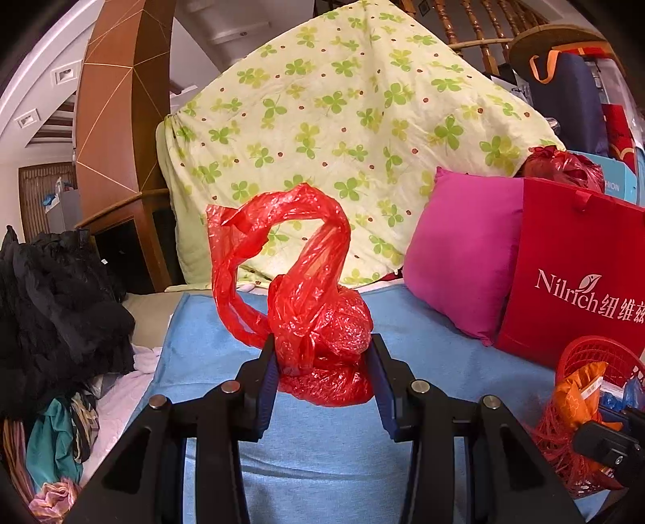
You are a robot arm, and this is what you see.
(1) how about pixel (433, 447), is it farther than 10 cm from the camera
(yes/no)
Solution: no
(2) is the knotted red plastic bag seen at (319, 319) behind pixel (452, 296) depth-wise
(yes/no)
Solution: no
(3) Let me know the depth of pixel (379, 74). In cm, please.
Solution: 67.2 cm
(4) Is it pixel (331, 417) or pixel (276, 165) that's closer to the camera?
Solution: pixel (331, 417)
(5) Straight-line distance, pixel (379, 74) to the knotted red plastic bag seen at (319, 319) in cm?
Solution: 97.5 cm
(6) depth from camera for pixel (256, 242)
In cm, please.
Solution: 9.2 cm
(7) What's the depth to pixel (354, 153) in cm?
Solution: 89.0 cm
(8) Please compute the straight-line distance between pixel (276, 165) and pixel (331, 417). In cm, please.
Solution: 87.4 cm
